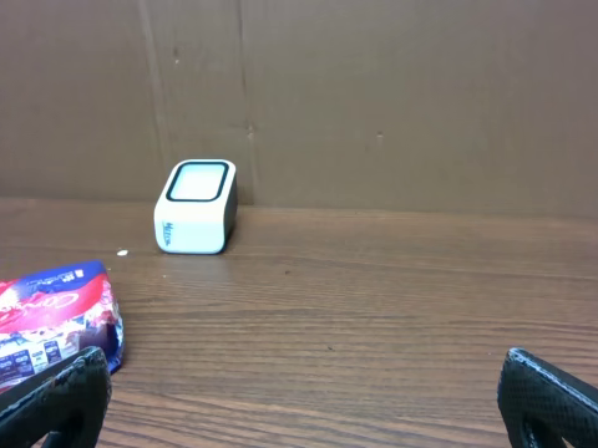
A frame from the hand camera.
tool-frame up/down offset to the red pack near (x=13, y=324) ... Down by 0.13 m
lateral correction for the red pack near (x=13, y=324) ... Left
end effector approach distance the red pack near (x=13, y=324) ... 0.17 m
